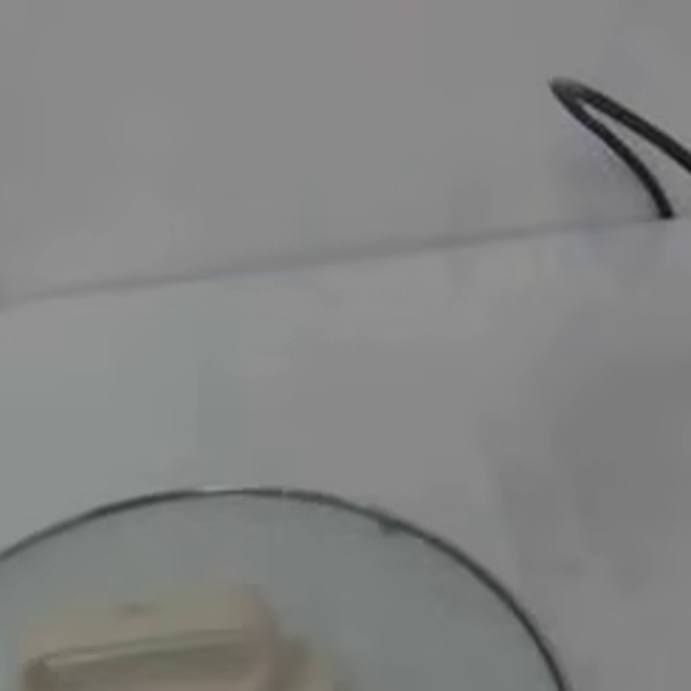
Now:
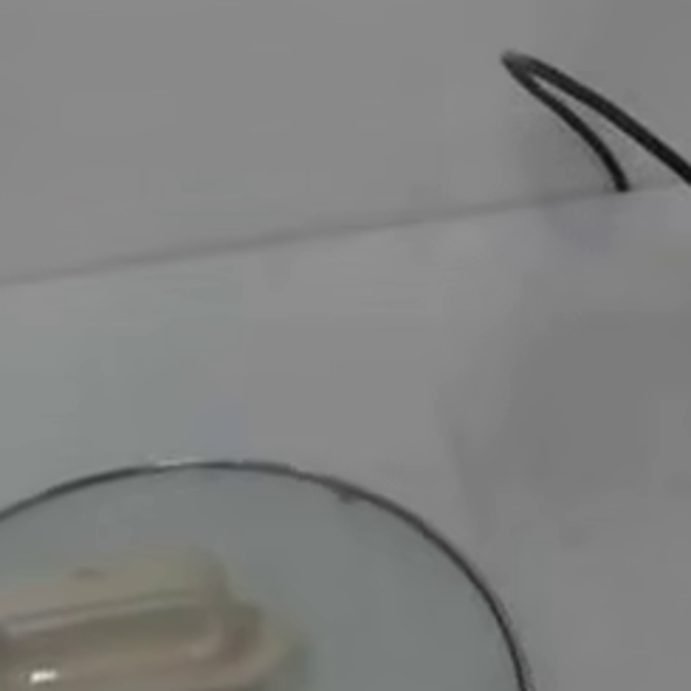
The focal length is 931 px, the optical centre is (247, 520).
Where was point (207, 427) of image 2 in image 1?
[247, 451]
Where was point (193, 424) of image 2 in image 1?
[232, 448]
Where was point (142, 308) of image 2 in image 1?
[180, 328]
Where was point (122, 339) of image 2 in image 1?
[160, 359]
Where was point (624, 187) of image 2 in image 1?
[669, 214]
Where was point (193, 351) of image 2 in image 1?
[232, 372]
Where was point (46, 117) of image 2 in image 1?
[89, 134]
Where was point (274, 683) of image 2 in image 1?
out of view
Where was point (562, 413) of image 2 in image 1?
[609, 446]
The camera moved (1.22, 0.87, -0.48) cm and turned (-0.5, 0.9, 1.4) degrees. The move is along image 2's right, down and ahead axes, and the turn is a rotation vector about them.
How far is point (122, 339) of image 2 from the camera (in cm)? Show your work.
Match in image 1: (160, 359)
Lens distortion: small
Without the rotation = (160, 359) rotated by (0.5, -0.9, -1.4) degrees = (141, 353)
Parallax in x = 141 - 122 = 19 px
Pixels from centre = 141 - 247 = -106 px
Depth = (focal length · move right - pixels from centre · move ahead) / parallax = (931 · 1.22 - (-106) · (-0.48)) / 19 = (1135.82 - 50.88) / 19 = 1084.94 / 19 = 57.1 cm
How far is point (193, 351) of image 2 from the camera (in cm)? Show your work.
Match in image 1: (232, 372)
Lens distortion: small
Without the rotation = (232, 372) rotated by (0.5, -0.9, -1.4) degrees = (214, 364)
Parallax in x = 214 - 193 = 21 px
Pixels from centre = 214 - 247 = -33 px
Depth = (focal length · move right - pixels from centre · move ahead) / parallax = (931 · 1.22 - (-33) · (-0.48)) / 21 = (1135.82 - 15.84) / 21 = 1119.98 / 21 = 53.3 cm
